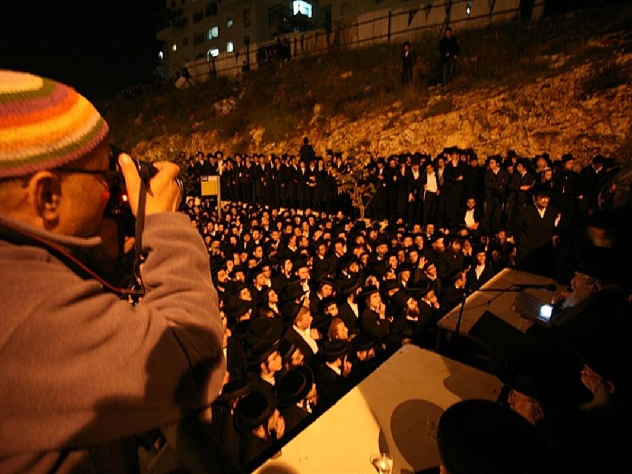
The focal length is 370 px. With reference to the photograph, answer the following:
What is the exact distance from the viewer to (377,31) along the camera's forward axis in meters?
24.2

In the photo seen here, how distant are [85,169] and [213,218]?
13.2m

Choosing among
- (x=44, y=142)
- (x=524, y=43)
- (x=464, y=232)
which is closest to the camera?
(x=44, y=142)

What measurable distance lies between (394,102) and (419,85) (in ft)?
4.57

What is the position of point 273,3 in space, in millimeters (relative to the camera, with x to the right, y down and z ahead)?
(-4776, -26274, 41403)

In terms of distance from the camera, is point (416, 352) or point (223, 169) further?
point (223, 169)

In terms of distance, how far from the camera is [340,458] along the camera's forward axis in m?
3.15

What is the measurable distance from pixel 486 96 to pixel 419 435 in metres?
16.4

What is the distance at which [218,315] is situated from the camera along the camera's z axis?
1.01 meters

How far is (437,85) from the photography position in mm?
18505

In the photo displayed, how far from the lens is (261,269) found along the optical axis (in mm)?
7846

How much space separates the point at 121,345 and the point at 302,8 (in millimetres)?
52788

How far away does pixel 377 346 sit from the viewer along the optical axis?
606 centimetres

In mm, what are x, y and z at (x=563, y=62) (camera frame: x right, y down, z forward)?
(9996, -7065, 15393)

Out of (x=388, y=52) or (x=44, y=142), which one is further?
(x=388, y=52)

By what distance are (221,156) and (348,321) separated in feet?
49.3

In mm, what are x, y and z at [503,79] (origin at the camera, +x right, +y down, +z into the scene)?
(8112, -6849, 16388)

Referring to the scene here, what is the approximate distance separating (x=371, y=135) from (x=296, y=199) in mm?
5549

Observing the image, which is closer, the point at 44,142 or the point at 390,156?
the point at 44,142

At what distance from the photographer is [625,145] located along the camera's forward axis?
12568mm

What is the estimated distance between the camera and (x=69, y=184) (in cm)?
86

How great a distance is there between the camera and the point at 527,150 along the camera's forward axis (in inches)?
574

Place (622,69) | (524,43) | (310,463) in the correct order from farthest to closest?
(524,43) > (622,69) > (310,463)
